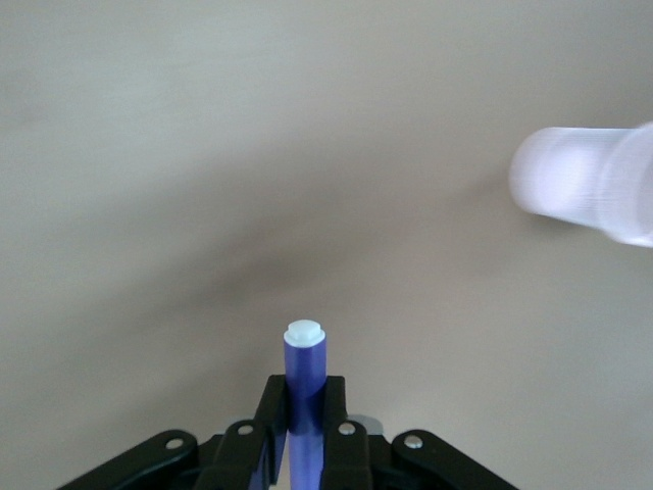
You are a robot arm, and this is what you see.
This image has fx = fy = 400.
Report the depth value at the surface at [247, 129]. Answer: approximately 289 mm
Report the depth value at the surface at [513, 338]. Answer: approximately 407 mm
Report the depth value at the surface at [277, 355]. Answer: approximately 346 mm
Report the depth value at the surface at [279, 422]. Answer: approximately 137 mm
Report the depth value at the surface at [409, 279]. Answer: approximately 358 mm
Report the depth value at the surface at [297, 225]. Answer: approximately 318 mm
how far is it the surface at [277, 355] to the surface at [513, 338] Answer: approximately 244 mm
